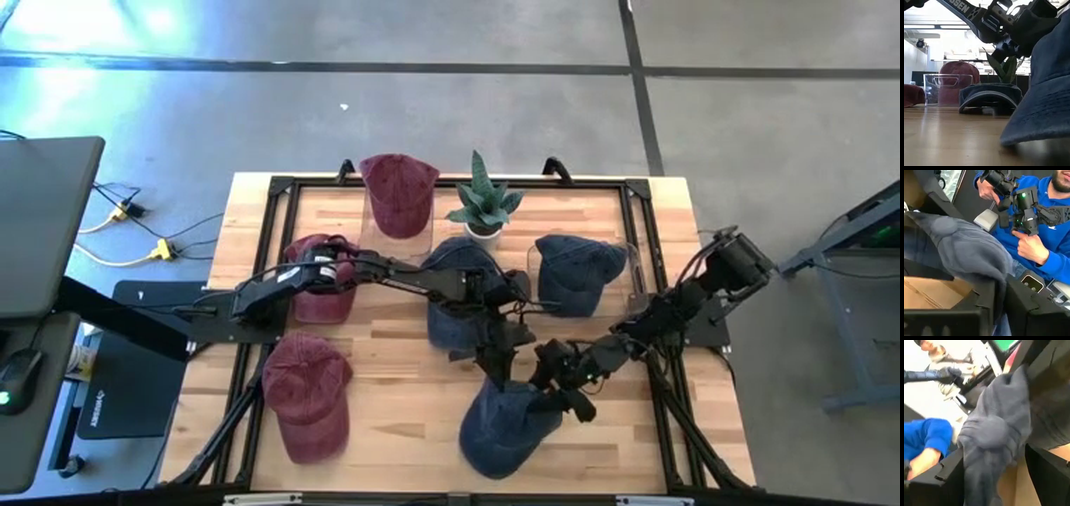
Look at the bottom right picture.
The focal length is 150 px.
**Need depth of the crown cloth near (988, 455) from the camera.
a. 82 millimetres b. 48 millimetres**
a

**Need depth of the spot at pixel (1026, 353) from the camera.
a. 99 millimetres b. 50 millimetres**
a

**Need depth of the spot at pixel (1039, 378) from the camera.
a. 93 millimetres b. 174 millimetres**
a

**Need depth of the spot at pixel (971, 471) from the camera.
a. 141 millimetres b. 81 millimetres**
b

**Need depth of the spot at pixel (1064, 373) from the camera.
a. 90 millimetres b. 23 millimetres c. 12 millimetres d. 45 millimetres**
a

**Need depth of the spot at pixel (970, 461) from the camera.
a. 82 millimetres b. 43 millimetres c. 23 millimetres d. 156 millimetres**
a

